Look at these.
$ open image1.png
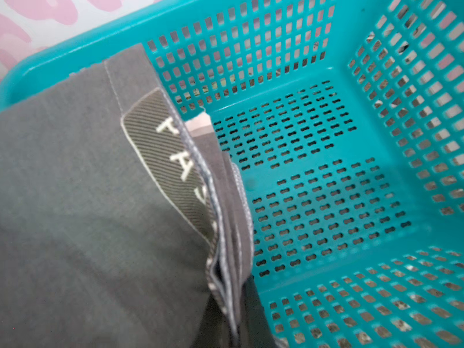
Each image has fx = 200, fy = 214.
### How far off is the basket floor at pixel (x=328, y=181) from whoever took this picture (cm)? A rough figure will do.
Maybe 21 centimeters.

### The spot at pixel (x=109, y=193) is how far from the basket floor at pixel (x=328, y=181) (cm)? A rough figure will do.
The distance is about 20 centimeters.

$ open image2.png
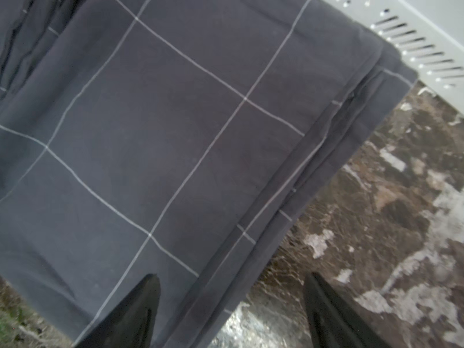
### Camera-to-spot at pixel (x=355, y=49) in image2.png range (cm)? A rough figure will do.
It's roughly 11 centimeters from the lens.

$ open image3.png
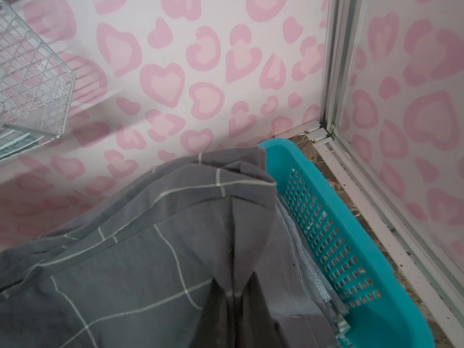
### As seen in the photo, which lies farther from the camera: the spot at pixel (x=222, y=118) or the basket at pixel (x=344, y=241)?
The spot at pixel (x=222, y=118) is the more distant one.

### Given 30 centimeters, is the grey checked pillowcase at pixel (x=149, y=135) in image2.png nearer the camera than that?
Yes.

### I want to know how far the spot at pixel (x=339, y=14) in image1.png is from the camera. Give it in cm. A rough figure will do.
19 centimeters or so.

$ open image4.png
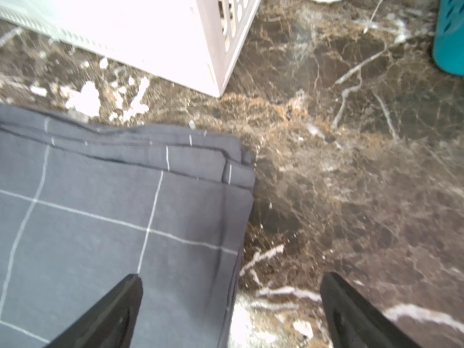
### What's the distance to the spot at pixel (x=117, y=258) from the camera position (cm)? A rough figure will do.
Around 15 centimeters.

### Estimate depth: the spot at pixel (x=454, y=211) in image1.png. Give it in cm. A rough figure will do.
About 17 centimeters.

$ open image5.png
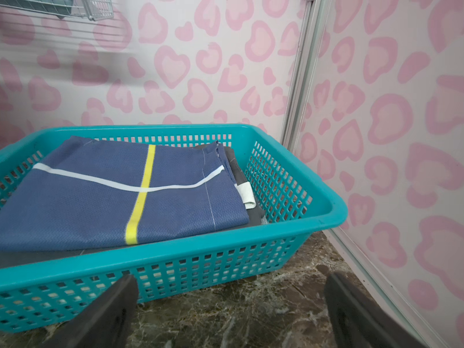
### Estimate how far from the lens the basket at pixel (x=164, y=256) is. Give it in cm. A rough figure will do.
Around 13 centimeters.

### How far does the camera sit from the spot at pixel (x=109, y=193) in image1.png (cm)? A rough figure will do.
Close to 10 centimeters.

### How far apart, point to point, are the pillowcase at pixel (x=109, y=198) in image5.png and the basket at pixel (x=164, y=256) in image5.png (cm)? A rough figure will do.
11 centimeters

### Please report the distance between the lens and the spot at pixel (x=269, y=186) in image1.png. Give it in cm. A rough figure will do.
Looks like 21 centimeters.

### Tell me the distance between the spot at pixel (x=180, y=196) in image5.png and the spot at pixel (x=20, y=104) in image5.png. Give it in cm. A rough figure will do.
Estimated: 45 centimeters.

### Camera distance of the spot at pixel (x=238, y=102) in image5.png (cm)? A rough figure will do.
About 48 centimeters.

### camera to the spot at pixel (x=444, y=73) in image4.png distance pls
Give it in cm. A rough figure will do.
It's about 15 centimeters away.

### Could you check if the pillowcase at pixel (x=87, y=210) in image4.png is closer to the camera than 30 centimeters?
Yes.

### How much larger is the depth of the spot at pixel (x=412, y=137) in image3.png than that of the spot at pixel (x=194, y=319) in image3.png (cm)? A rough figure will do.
The spot at pixel (x=412, y=137) in image3.png is 16 centimeters farther back.

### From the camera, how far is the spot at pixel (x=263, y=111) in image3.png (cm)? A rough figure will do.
That's 41 centimeters.

